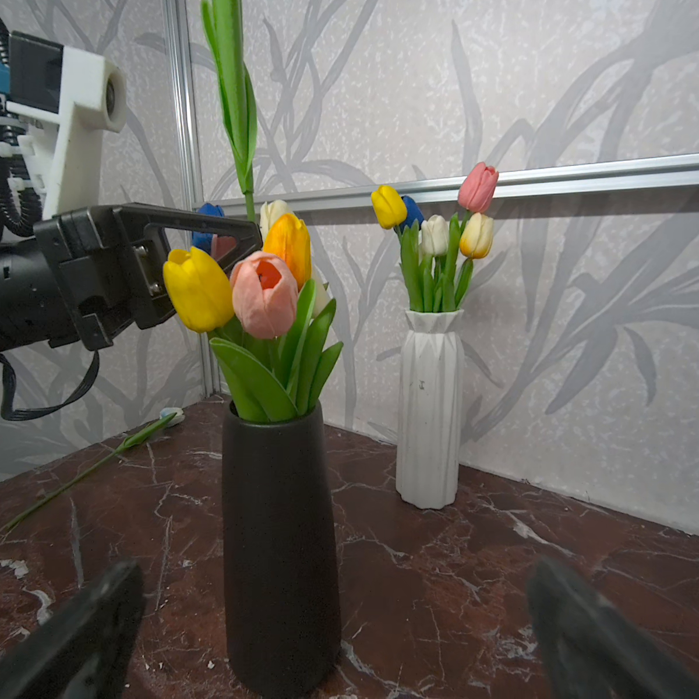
end effector line-up move for the yellow tulip located at column 196, row 280:
70 millimeters left, 25 millimeters up
the black vase located at column 281, row 554 offset from gripper (L/R):
32 millimeters left
finger-to-white vase located at column 433, row 357 gap:
395 millimeters
approach-axis distance from the fingertips to the yellow tulip located at column 196, row 280:
143 millimeters
forward distance from fingertips along the approach axis to the black vase located at column 281, row 554:
126 millimeters
